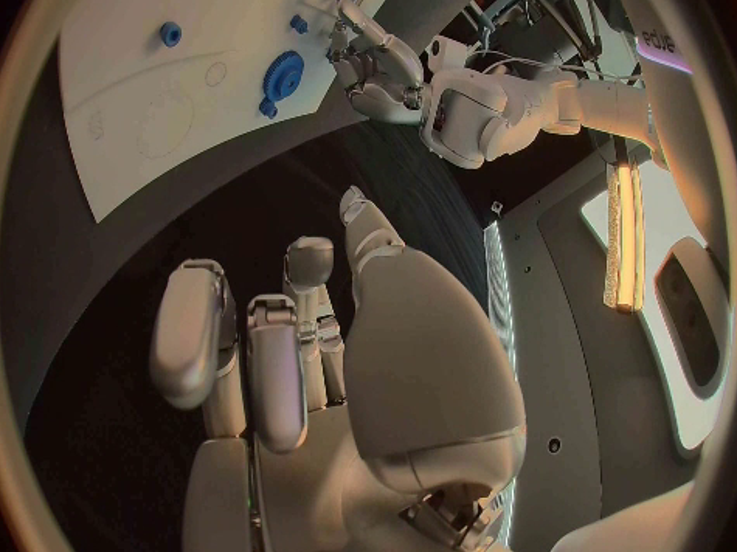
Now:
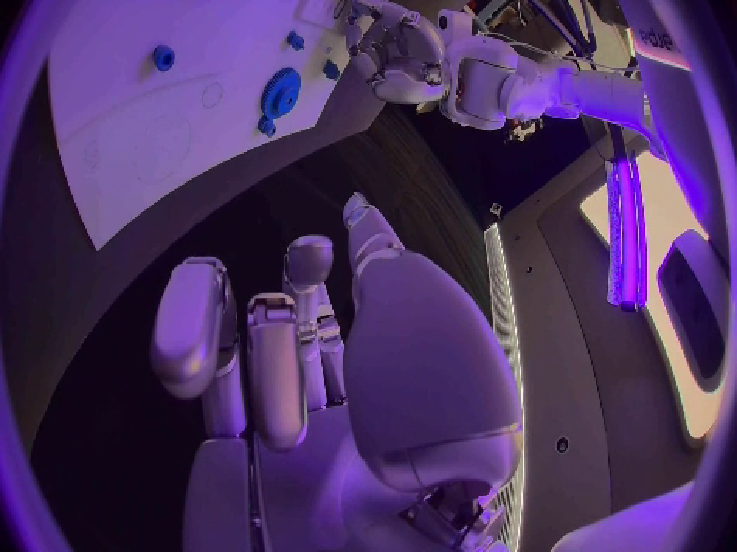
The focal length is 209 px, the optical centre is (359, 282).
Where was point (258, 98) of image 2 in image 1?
[260, 79]
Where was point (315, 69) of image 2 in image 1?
[318, 53]
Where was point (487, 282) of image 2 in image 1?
[485, 281]
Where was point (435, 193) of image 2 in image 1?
[436, 187]
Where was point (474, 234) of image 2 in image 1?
[473, 231]
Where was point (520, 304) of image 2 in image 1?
[517, 304]
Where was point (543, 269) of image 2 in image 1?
[542, 270]
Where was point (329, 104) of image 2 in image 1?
[332, 91]
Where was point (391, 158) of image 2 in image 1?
[393, 151]
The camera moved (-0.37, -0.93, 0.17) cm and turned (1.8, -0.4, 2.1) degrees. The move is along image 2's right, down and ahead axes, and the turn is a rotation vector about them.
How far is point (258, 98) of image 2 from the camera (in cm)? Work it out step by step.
Match in image 1: (260, 79)
Lens distortion: too large to triangulate
Depth by eye ≈ 19.5 cm
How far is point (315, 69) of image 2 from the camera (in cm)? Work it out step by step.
Match in image 1: (318, 53)
Lens distortion: too large to triangulate
Depth by eye ≈ 23.8 cm
